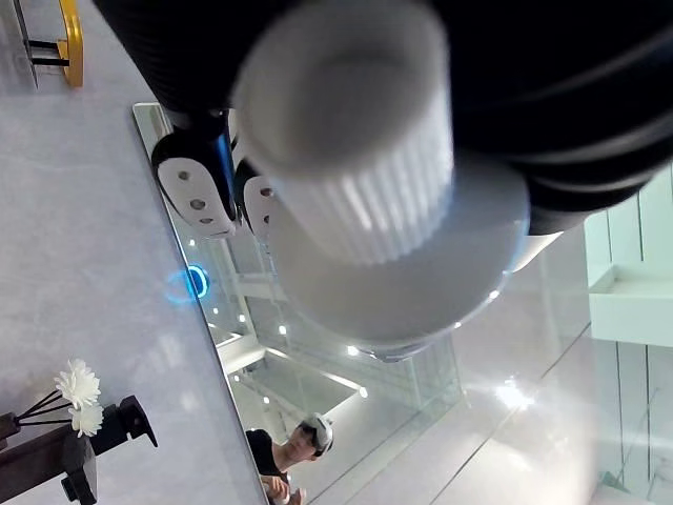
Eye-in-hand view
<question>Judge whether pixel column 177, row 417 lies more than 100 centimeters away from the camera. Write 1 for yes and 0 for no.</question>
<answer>0</answer>
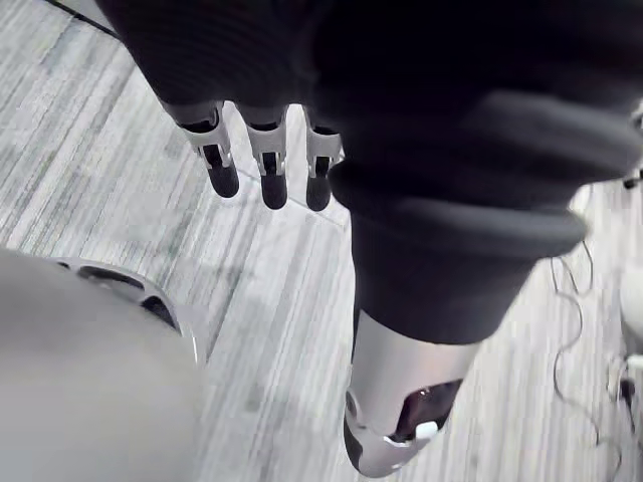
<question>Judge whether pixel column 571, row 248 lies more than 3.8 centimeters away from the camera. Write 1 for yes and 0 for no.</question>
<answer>1</answer>
